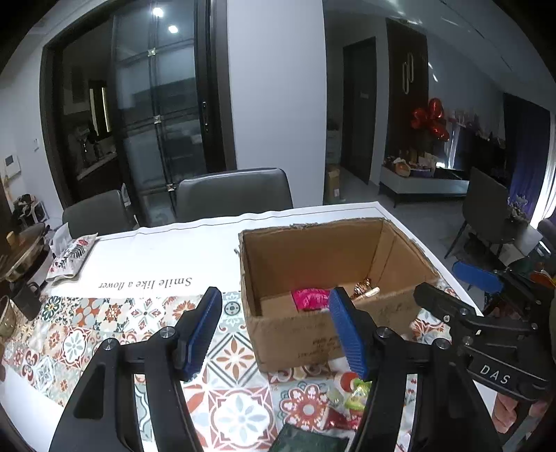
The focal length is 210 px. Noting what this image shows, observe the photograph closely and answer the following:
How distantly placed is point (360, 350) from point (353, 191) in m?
2.685

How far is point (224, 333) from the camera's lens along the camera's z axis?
0.320 meters

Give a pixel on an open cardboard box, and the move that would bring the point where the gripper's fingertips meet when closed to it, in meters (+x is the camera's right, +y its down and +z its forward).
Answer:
[399,250], offset (0.187, -0.013, 0.153)

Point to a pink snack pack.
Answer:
[310,298]

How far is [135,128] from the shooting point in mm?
1083

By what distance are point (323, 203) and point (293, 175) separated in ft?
1.179

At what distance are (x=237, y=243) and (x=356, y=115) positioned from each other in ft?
10.106

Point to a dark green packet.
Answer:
[309, 442]

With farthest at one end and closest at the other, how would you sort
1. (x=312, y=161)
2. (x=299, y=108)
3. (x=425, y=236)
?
1. (x=425, y=236)
2. (x=312, y=161)
3. (x=299, y=108)

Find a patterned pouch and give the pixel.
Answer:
(71, 255)

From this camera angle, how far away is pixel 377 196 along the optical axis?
2.395 metres

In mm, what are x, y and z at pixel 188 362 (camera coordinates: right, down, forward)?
(-33, 48, 66)

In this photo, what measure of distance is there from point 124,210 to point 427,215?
2.690 meters

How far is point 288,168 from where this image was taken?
135.7cm

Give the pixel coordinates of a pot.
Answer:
[21,250]

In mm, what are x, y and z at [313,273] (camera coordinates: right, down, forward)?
(64, 62, 352)

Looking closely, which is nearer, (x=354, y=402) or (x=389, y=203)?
(x=354, y=402)

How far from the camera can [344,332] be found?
0.090 meters

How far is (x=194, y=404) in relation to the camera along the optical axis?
21.5 cm

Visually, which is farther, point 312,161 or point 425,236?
point 425,236

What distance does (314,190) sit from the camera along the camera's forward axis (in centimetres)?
147.8

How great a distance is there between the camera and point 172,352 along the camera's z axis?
0.225ft
